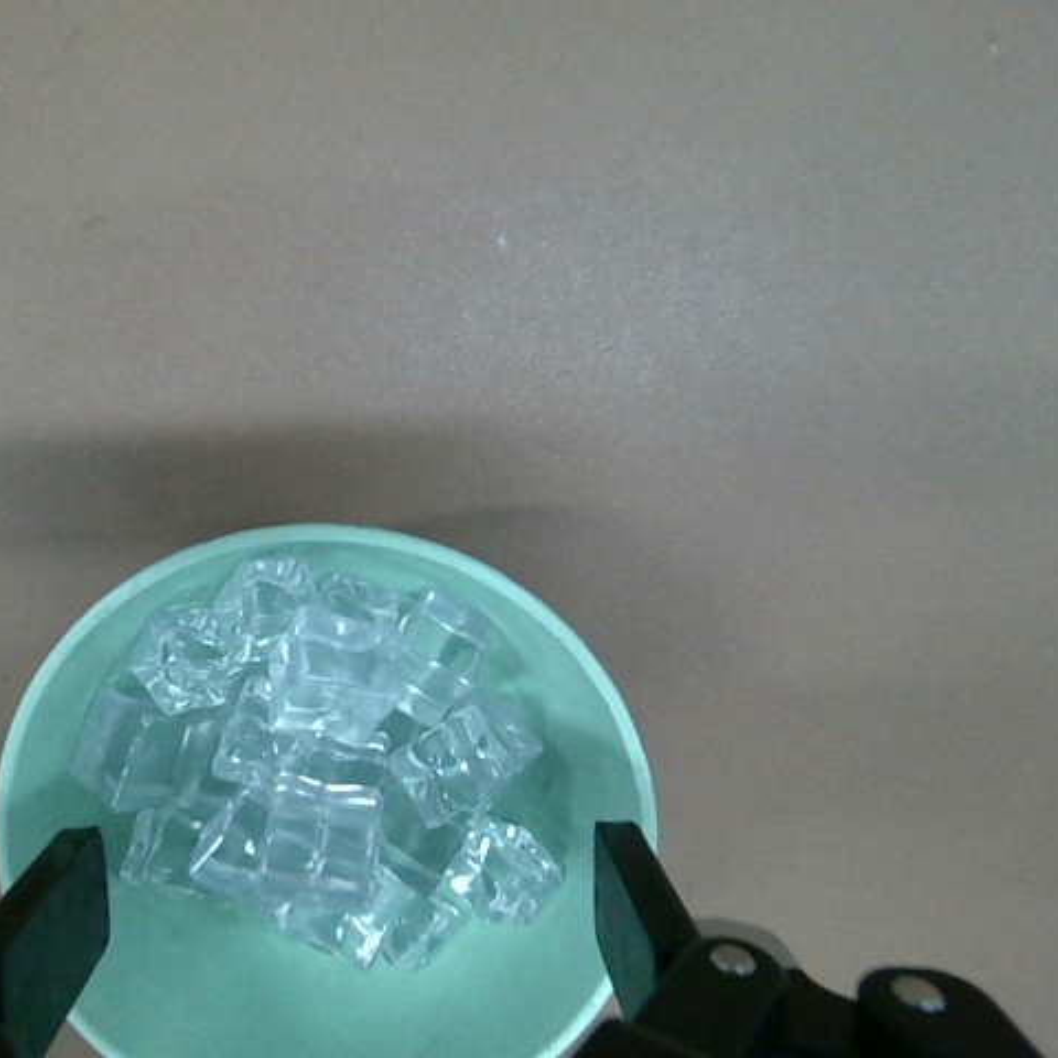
Using the wrist camera's axes, express the position of the ice @ column 501, row 871 relative to the bowl @ column 197, row 979 as left/right, up/down and forward/back distances. Answer in inches.
Answer: 2.9 inches to the right, 1.0 inches up and 0.1 inches forward.
Is the gripper opening of 2 inches too narrow to fit around the ice? True or false?
Answer: False.
